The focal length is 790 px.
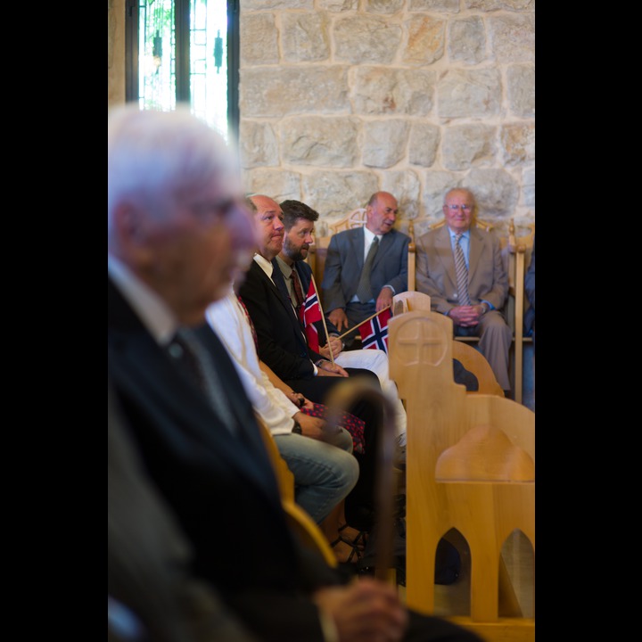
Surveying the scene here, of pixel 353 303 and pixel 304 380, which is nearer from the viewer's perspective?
pixel 304 380

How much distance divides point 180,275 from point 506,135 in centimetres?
475

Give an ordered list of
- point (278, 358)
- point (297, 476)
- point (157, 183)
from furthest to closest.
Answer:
point (278, 358) → point (297, 476) → point (157, 183)

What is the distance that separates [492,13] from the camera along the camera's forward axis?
520 centimetres

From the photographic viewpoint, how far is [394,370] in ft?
6.54

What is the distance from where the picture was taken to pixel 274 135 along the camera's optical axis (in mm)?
5402

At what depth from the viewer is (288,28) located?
5.32 m

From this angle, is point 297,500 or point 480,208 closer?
point 297,500

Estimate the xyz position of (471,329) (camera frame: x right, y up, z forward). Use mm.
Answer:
(919, -52, 4852)

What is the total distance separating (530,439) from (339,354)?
6.14 ft

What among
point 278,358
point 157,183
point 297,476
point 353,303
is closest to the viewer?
point 157,183

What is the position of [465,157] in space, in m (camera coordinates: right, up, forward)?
(0.98, 1.11, 5.37)

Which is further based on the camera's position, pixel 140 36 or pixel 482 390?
pixel 140 36

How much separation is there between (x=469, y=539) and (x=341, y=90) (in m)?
3.96

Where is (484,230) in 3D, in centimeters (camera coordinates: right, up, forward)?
(107, 59, 517)

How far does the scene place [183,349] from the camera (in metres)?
1.00

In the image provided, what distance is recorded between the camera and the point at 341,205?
17.8 ft

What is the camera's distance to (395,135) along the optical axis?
5.41 meters

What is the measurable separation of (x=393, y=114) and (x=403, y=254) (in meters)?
1.03

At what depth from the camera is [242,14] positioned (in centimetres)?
530

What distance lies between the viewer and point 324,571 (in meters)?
1.08

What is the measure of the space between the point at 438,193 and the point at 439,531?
12.2 ft

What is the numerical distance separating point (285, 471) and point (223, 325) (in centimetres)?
36
